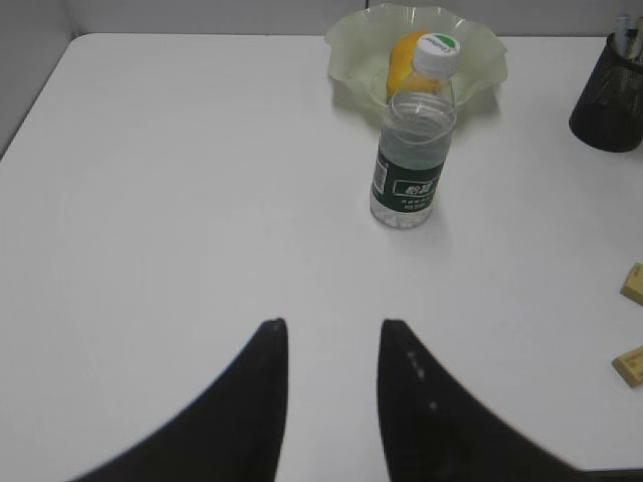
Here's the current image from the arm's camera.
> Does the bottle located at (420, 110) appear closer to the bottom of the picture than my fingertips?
no
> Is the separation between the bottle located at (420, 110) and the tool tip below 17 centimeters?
no
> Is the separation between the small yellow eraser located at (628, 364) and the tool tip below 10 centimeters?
no
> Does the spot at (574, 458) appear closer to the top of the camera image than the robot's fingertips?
no
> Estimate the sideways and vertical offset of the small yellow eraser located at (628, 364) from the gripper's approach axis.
21.9 centimeters right, 15.0 centimeters down
